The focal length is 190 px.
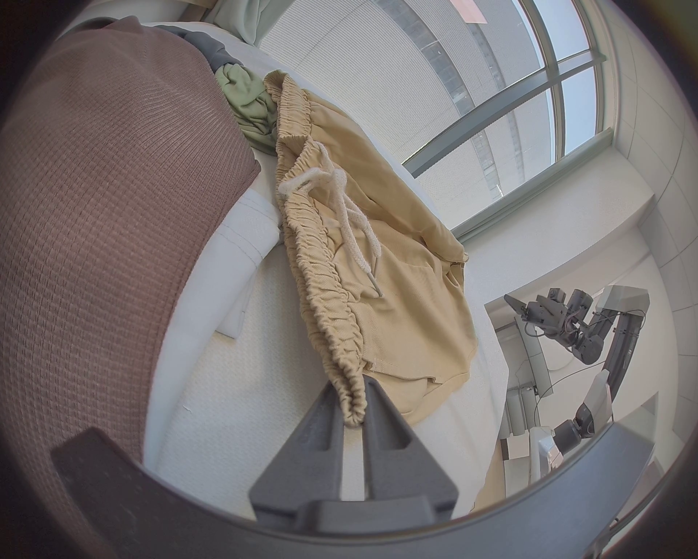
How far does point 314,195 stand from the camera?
122 mm

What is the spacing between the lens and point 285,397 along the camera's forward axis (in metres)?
0.074

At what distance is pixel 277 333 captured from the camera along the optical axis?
0.291ft

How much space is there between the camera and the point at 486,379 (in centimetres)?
33.7

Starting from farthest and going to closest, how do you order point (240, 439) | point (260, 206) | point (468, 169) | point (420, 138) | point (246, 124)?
1. point (468, 169)
2. point (420, 138)
3. point (246, 124)
4. point (260, 206)
5. point (240, 439)

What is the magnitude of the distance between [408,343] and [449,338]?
3.87 inches

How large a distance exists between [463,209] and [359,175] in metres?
2.025

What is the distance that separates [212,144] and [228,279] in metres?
0.075

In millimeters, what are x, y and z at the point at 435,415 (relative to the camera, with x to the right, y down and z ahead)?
(80, 124, 140)

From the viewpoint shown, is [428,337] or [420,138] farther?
[420,138]

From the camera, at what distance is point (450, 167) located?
124.8 cm

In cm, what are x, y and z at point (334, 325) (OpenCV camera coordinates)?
(-0.6, 1.9, 8.0)

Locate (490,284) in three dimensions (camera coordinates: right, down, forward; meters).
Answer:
(1.500, 0.046, 1.689)

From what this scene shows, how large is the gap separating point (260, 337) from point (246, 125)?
17.9cm

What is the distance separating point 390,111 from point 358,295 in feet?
4.469

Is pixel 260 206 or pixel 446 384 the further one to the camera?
pixel 446 384

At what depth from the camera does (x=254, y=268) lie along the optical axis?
3.25 inches

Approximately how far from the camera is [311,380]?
88 millimetres

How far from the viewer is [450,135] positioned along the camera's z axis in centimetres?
101.7

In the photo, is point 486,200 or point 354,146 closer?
point 354,146

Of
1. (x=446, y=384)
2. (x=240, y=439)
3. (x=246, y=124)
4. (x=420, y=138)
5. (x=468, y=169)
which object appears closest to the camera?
(x=240, y=439)

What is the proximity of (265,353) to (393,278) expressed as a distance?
13.5 centimetres

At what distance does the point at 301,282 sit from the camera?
9.0cm
